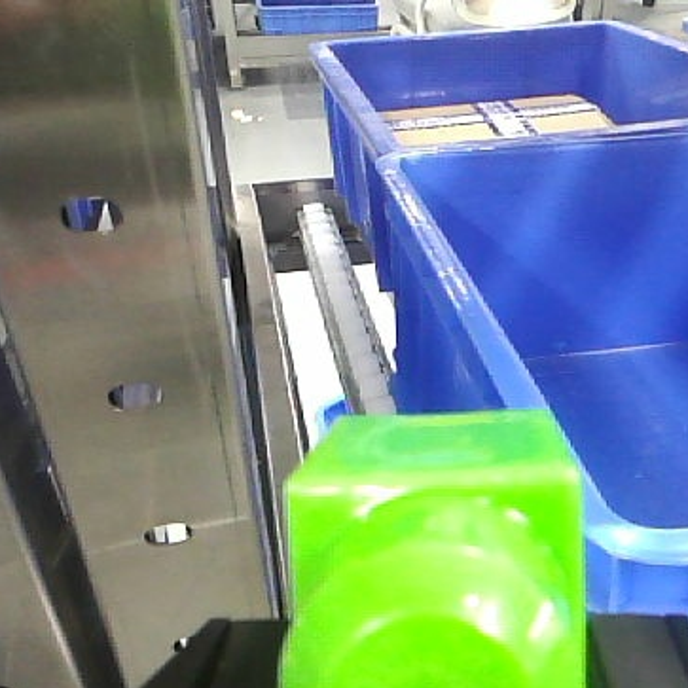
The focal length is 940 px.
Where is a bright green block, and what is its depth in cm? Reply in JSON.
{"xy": [434, 668], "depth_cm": 8.6}
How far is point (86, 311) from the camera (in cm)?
22.0
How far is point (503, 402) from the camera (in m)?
0.308
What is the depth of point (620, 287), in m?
0.672
